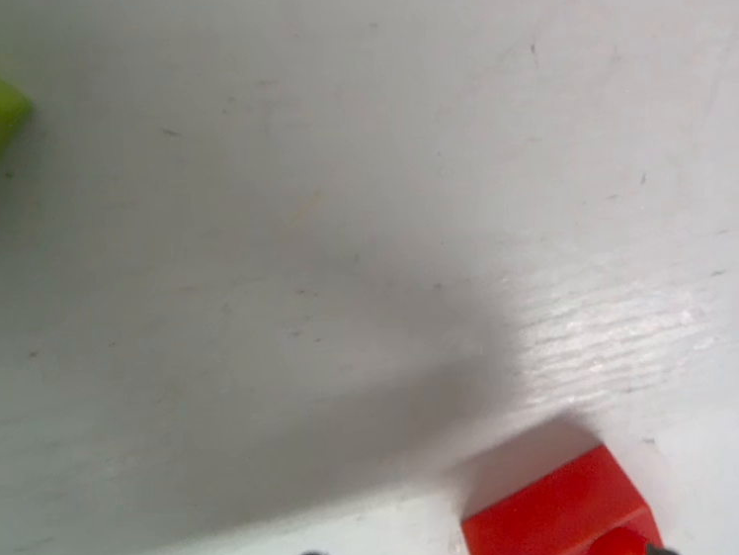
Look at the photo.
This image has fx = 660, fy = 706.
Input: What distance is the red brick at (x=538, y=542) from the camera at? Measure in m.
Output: 0.116 m
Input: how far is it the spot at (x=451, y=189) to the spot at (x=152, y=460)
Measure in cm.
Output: 6.6 cm
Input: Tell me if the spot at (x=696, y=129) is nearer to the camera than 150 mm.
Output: Yes
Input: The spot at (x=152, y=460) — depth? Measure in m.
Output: 0.123 m
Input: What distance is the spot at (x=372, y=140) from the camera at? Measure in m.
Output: 0.109 m
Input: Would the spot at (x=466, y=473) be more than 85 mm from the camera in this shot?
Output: Yes
